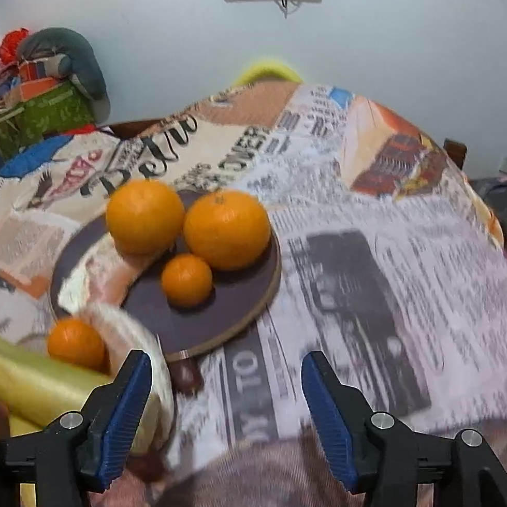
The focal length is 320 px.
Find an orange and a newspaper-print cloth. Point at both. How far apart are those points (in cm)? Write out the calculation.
Orange: at (226, 226), depth ≈ 22.2 cm
Newspaper-print cloth: at (399, 279), depth ≈ 23.5 cm
Offset across the image ≈ 14.6 cm
Depth offset = 23.5 − 22.2 = 1.3 cm
Total distance = √(offset across the image² + depth offset²) = √(14.6² + 1.3²) = 14.7 cm
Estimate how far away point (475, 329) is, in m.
0.202
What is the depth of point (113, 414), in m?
0.080
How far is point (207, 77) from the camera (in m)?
1.296
